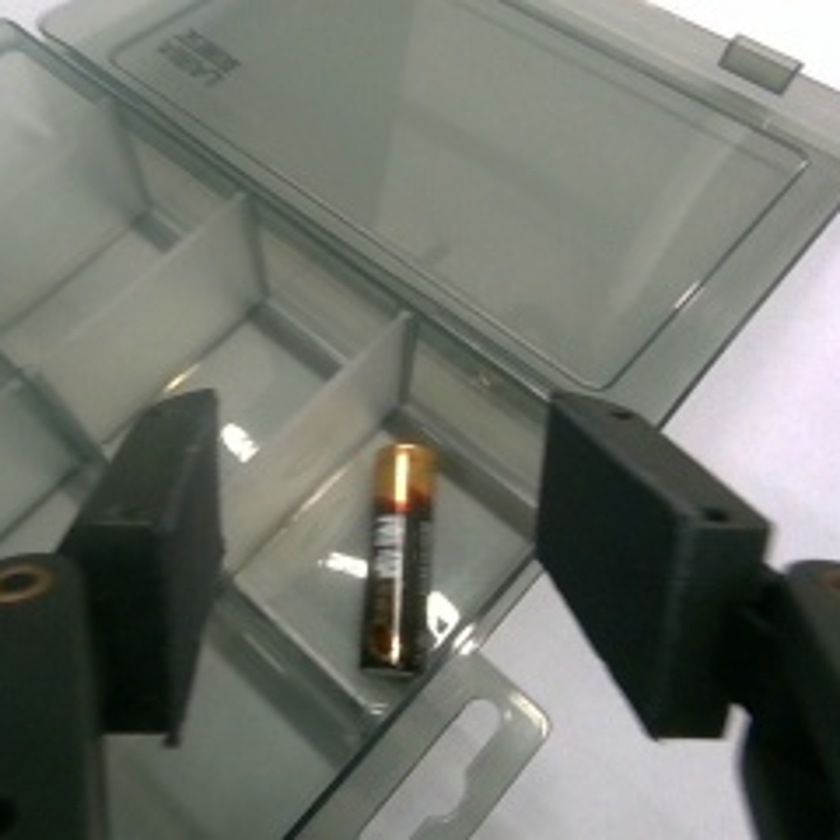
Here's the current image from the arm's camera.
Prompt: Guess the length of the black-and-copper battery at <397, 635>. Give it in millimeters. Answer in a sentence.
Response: It's about 51 mm long.

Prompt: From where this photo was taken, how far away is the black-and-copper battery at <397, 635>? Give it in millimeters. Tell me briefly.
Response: About 160 mm from the camera.

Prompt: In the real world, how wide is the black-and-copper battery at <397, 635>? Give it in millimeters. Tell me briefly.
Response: Maybe 12 mm.

